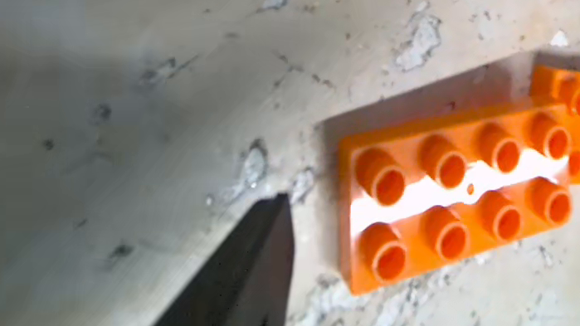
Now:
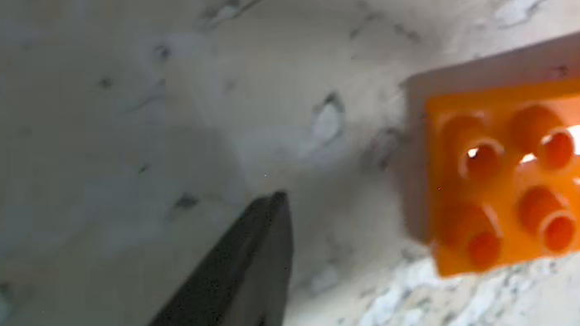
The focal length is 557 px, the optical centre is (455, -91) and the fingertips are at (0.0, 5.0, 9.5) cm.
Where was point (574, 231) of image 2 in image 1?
[465, 239]
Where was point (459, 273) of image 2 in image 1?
[369, 290]
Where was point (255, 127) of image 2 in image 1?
[188, 175]
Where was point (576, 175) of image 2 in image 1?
[465, 192]
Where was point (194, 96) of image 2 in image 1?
[131, 151]
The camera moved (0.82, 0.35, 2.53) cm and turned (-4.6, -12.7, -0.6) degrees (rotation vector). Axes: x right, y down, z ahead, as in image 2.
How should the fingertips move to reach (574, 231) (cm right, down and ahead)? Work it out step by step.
Same point in image 1: (465, 239)
Lens distortion: small, but non-square pixels can throw off triangulation
Estimated depth ≈ 10.8 cm
Right of the camera ≈ 2.3 cm
Down from the camera ≈ 5.8 cm
From the fingertips = (right, down, depth) − fingertips = (2.3, 5.8, 10.8) − (0.0, 5.0, 9.5) = (2.3, 0.8, 1.3) cm
Between the fingers? maybe
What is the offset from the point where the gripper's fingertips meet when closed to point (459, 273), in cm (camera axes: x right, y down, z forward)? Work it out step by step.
Same point in image 1: (369, 290)
Lens distortion: small, but non-square pixels can throw off triangulation
Estimated depth ≈ 10.5 cm
Right of the camera ≈ 0.1 cm
Down from the camera ≈ 6.4 cm
From the fingertips = (right, down, depth) − fingertips = (0.1, 6.4, 10.5) − (0.0, 5.0, 9.5) = (0.1, 1.4, 1.0) cm
Between the fingers? maybe
